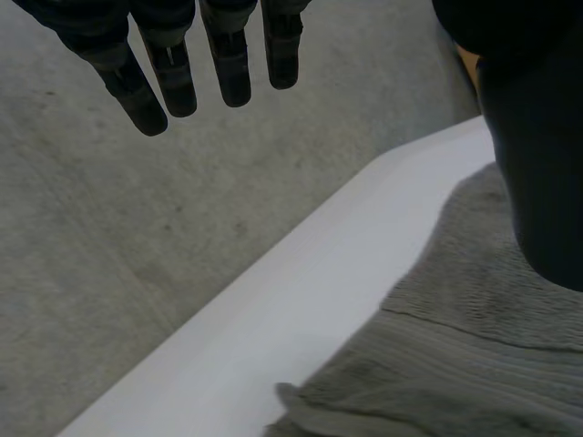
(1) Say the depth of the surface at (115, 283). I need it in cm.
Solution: Roughly 56.9cm from the viewpoint.
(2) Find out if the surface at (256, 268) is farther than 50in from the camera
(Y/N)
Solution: N.
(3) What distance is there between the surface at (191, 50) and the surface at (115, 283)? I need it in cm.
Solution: I get 45.5cm.
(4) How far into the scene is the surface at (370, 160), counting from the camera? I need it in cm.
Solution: The surface at (370, 160) sits about 91.0cm away.
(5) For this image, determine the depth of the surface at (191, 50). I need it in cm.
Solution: It's about 68.7cm away.
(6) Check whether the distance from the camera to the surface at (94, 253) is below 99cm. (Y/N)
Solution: Y.
